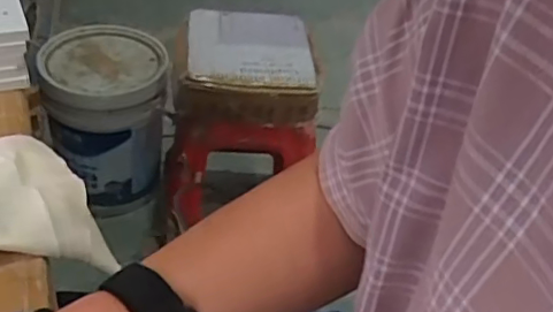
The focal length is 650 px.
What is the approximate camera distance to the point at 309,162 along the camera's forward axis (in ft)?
1.353

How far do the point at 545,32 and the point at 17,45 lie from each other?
1.782 ft

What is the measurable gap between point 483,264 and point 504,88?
0.064 m

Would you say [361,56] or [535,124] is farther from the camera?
[361,56]

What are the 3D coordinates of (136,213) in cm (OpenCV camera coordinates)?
(-38.0, 15.6, 174.3)

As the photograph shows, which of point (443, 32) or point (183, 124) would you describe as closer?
point (443, 32)

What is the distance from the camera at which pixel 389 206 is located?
1.029ft

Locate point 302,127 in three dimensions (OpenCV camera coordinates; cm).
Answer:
(5.4, -6.0, 135.7)

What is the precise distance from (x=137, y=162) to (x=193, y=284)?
1.327m

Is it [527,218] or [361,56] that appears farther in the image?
[361,56]

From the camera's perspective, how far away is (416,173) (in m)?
0.301

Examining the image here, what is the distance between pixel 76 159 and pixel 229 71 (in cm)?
52.9

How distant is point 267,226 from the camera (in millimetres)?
383

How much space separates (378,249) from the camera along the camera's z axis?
322 mm

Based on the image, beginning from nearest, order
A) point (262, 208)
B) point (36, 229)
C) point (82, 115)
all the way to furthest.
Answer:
point (262, 208) < point (36, 229) < point (82, 115)

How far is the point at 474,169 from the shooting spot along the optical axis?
243 mm

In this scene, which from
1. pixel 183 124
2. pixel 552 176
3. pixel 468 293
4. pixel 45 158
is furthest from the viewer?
pixel 183 124

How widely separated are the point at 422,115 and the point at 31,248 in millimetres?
331

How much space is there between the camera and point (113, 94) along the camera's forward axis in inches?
58.32

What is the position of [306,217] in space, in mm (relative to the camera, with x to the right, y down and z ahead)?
(18, 36, 388)

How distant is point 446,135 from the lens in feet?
0.941

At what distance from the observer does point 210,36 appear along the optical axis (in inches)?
53.54

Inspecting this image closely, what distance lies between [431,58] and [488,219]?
0.070 m
